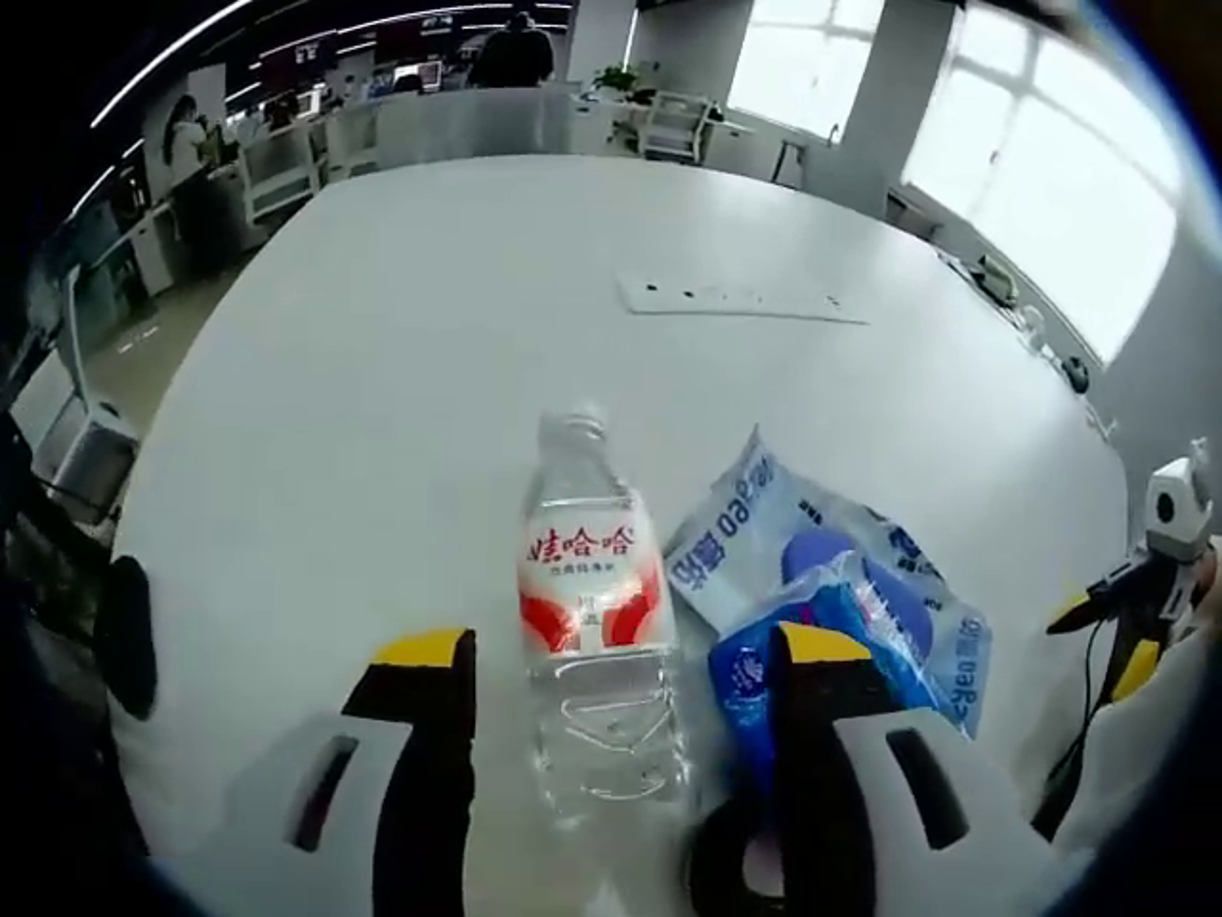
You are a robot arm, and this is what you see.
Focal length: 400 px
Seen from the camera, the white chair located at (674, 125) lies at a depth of 2248 millimeters.
